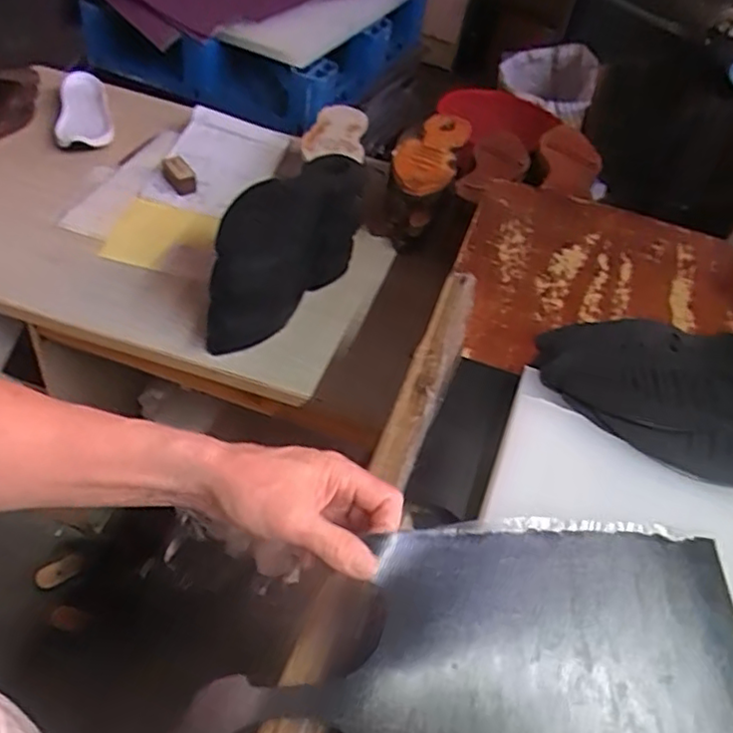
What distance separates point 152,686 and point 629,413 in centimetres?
112.5

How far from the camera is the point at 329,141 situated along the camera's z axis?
116.6 centimetres

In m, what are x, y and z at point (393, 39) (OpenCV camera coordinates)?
(0.080, -0.951, 1.882)

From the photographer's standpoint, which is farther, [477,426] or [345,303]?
[345,303]

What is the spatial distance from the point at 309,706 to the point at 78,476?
0.202 m

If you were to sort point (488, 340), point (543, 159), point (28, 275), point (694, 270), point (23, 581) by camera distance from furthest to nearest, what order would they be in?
point (23, 581), point (543, 159), point (28, 275), point (694, 270), point (488, 340)

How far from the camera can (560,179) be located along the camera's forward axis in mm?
1161

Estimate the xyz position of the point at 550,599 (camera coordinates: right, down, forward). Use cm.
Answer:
(12.3, 15.5, 43.2)

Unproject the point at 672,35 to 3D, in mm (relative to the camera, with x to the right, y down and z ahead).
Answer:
(618, -668, 1306)

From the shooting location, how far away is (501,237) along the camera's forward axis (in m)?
0.853

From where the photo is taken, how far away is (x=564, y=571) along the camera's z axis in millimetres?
439

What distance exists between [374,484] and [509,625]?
0.127 m

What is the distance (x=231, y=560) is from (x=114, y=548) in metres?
0.272

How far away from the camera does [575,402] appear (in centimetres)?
59.6

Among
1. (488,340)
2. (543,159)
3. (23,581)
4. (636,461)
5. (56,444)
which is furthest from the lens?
(23,581)

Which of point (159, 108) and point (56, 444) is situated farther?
point (159, 108)

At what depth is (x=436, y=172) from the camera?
1.078m

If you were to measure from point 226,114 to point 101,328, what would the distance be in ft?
1.969

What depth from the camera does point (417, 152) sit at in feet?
3.634

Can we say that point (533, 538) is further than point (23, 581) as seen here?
No

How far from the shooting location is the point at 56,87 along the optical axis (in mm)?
1301

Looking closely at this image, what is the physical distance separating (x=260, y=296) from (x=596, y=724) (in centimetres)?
55.6

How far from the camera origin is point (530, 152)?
1.212 metres
